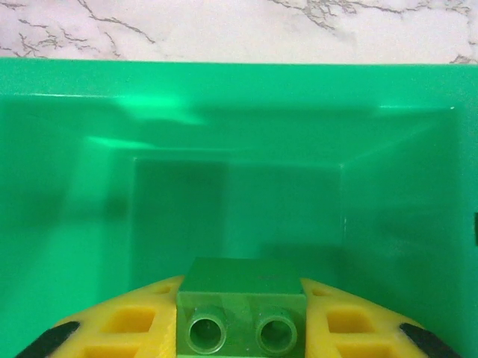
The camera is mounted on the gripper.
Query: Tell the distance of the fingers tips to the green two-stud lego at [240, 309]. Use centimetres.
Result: 2.4cm
